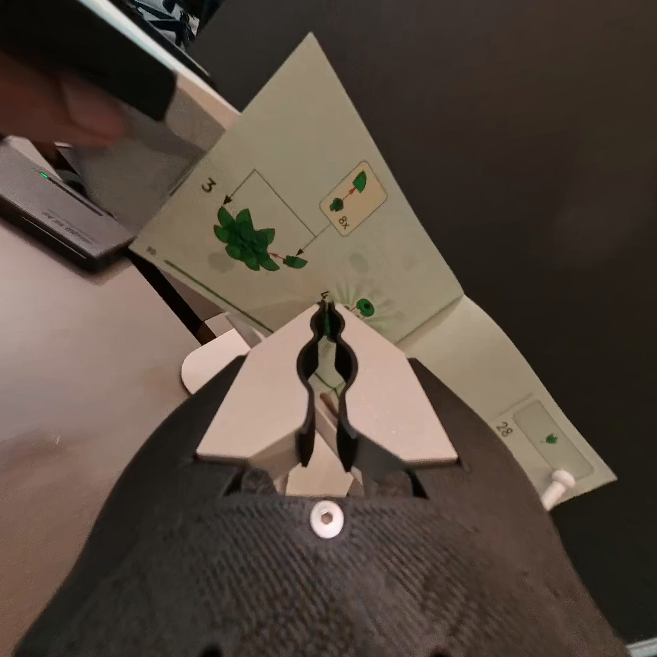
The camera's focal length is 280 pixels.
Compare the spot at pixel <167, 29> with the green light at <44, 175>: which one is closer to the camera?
Out of the spot at pixel <167, 29> and the green light at <44, 175>, closest to the camera is the green light at <44, 175>.
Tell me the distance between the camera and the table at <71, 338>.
Looking through the camera, the table at <71, 338> is about 8.9 inches away.
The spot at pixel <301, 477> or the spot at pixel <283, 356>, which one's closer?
For the spot at pixel <283, 356> versus the spot at pixel <301, 477>, closer to the camera is the spot at pixel <283, 356>.
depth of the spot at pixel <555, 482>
Measured from the camera, the spot at pixel <555, 482> is 6.1 inches away.
